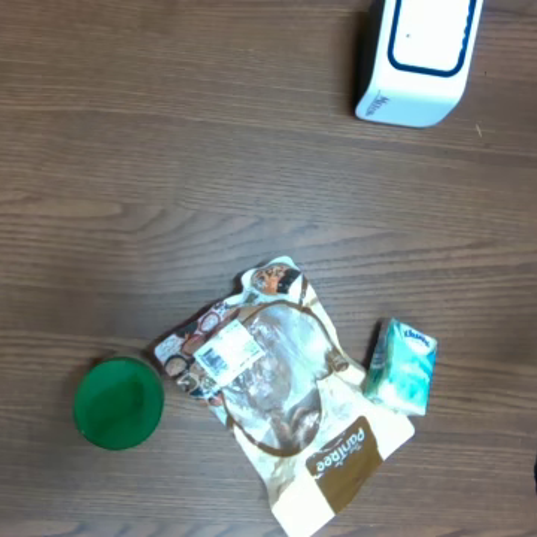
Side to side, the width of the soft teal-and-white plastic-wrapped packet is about 5.4 centimetres.
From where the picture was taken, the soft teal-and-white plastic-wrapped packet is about 43.5 centimetres away.
